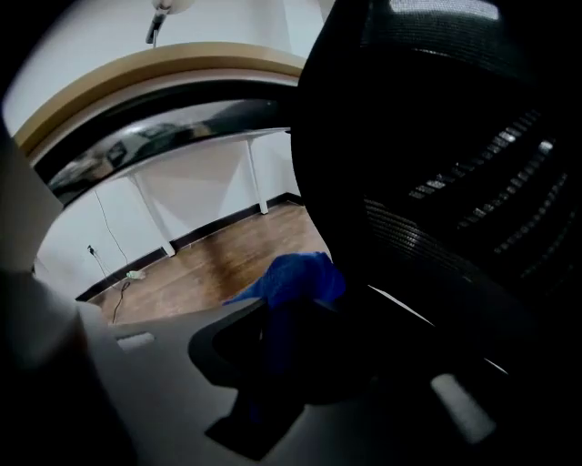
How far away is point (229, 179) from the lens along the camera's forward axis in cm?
105.6

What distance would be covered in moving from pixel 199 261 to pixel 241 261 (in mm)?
330

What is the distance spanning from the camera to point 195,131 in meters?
0.062

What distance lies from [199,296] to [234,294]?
21.4cm

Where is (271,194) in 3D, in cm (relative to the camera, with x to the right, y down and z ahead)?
(-18.6, -38.7, 137.8)

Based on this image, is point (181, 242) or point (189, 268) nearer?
point (189, 268)

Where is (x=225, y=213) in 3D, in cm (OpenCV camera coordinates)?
(-57.9, -16.7, 116.4)

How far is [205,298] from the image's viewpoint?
0.641 m

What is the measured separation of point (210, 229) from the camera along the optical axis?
112.9 centimetres

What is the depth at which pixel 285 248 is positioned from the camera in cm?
92.3

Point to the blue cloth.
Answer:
(296, 277)

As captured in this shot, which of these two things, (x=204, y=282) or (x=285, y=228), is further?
(x=285, y=228)

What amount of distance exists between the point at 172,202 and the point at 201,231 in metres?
0.345

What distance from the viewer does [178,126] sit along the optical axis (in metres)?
0.054

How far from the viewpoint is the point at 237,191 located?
3.766 feet

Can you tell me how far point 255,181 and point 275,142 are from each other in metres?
0.415

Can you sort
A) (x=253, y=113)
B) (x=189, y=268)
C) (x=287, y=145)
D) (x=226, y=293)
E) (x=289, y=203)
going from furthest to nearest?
(x=289, y=203), (x=287, y=145), (x=189, y=268), (x=226, y=293), (x=253, y=113)

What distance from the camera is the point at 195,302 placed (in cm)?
61.8
